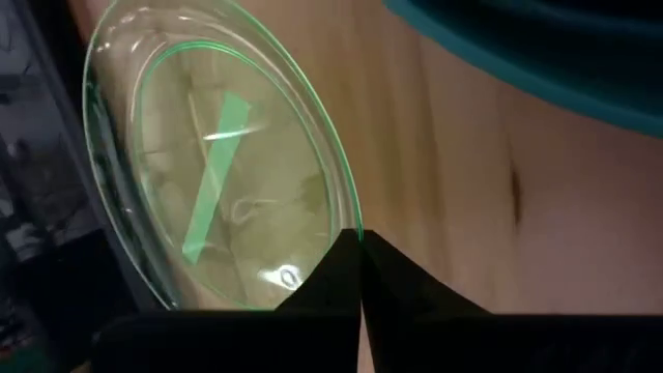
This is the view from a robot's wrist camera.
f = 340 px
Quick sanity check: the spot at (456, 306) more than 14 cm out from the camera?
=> No
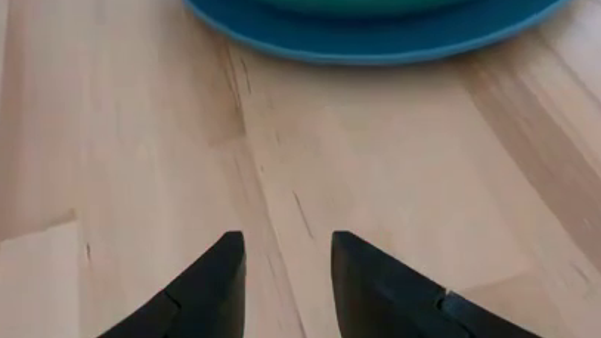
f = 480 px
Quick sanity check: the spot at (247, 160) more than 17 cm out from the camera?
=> Yes
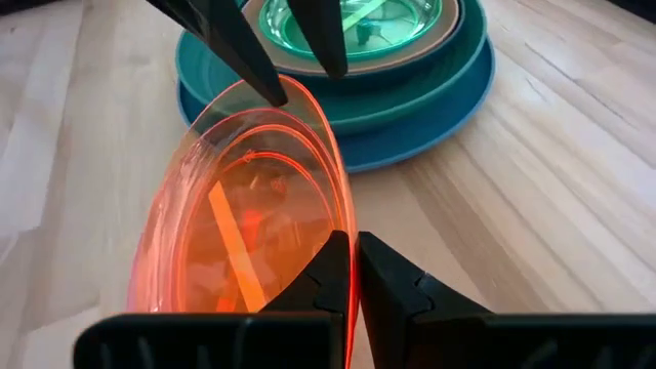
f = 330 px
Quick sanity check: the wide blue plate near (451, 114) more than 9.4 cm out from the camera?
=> Yes
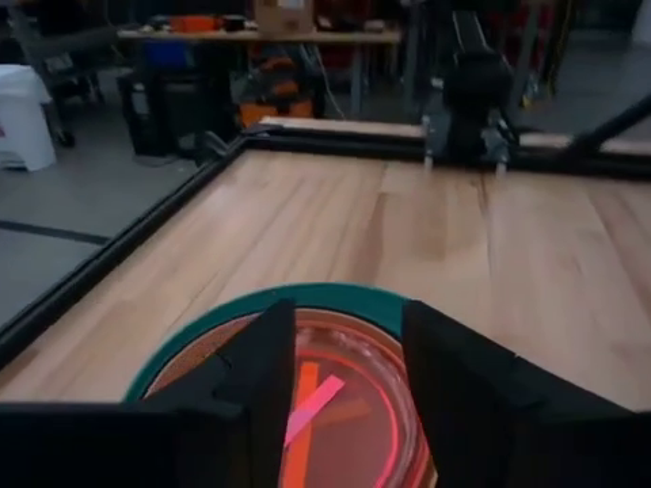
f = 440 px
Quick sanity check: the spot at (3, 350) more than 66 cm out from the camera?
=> No
